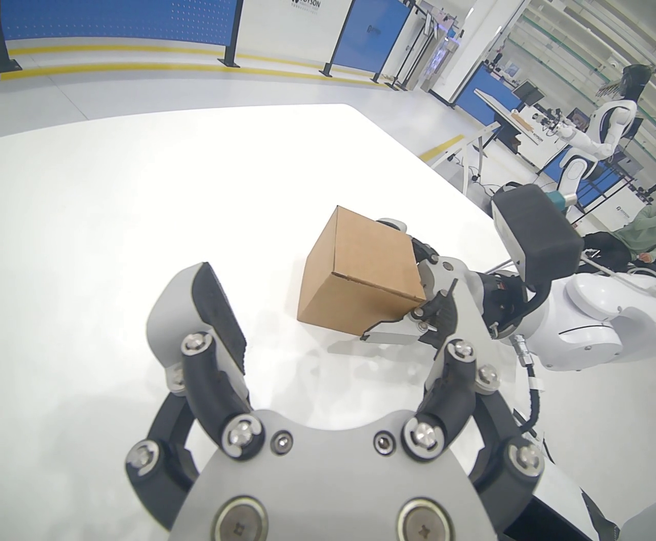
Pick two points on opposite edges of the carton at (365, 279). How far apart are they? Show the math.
Actual size ≈ 10.9 cm
Opposite edges: (344, 332), (387, 225)
Apparent size = √((387 - 344)² + (332 - 225)²) = 115 px
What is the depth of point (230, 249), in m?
0.243
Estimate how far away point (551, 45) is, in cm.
381.6
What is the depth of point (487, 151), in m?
3.829
